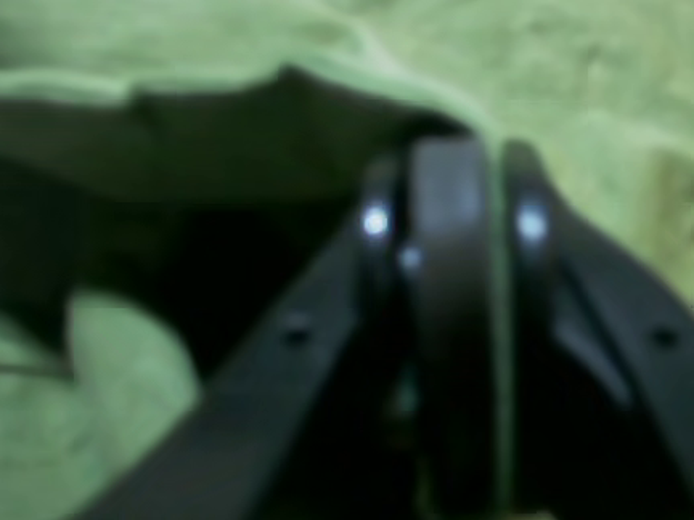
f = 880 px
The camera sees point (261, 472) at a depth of 69 mm.
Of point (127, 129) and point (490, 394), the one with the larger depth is point (127, 129).
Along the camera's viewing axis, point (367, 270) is 96 mm out.
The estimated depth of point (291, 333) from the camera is 89 mm.
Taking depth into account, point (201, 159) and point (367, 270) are 50 mm apart.
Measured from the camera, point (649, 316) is 84 mm away.
